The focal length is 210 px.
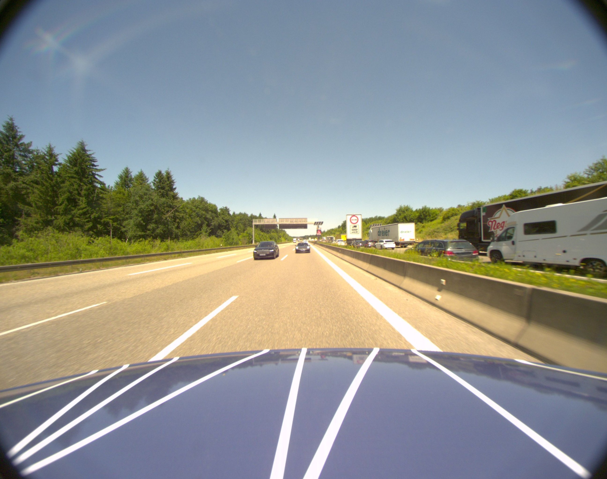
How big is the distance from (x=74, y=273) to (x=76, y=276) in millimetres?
1220

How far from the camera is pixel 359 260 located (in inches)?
462

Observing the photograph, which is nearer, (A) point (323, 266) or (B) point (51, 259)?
(A) point (323, 266)

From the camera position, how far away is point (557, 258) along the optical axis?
8.67 m

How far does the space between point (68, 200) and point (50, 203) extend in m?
4.63

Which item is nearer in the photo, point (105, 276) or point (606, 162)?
point (105, 276)

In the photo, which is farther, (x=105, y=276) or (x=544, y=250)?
(x=105, y=276)

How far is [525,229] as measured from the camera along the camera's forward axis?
9.93 metres

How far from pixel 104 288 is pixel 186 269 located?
566 centimetres

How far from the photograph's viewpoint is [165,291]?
7.74 meters

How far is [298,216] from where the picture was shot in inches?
2615

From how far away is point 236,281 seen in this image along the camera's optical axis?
29.8ft

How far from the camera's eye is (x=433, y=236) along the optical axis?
4172 cm

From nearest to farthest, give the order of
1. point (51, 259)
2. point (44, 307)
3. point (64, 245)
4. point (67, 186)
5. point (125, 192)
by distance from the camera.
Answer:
point (44, 307) → point (51, 259) → point (64, 245) → point (67, 186) → point (125, 192)

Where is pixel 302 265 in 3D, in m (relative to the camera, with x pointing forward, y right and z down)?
(14.11, -0.11, 1.56)

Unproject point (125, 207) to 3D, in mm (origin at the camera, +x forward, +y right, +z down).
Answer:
(64852, -54456, -10395)

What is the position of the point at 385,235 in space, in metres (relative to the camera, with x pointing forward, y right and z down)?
(38.51, 14.64, -1.14)

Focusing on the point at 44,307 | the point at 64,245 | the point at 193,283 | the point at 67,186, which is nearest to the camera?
the point at 44,307

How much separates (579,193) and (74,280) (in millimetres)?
26070

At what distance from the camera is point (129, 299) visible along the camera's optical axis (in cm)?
666

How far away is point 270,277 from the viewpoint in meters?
10.1

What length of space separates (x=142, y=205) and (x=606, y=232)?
6969 centimetres

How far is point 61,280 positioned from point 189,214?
74.6m
